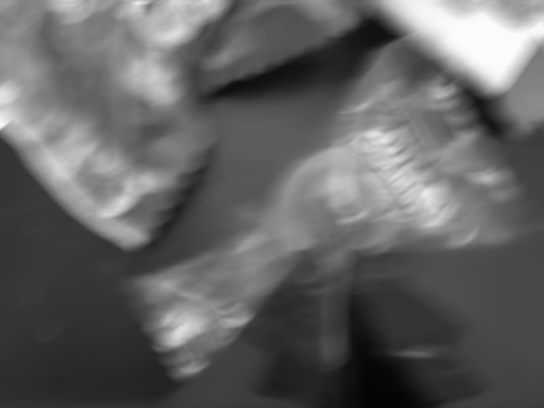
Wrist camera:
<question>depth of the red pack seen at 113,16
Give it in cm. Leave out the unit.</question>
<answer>10.9</answer>
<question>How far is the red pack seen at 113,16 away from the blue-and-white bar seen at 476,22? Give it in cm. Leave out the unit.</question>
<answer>6.9</answer>
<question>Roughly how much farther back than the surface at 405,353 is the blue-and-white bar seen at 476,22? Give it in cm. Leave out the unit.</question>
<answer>5.0</answer>
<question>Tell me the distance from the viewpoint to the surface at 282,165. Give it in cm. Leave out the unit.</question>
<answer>12.3</answer>
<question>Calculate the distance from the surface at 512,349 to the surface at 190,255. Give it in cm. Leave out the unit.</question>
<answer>6.3</answer>
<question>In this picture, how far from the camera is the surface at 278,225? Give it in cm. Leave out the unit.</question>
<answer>11.6</answer>
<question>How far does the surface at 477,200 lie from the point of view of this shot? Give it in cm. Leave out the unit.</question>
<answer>12.2</answer>
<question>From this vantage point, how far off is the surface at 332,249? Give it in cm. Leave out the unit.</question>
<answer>10.4</answer>
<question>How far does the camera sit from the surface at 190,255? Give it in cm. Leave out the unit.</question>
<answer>11.7</answer>
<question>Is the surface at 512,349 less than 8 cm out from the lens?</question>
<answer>no</answer>
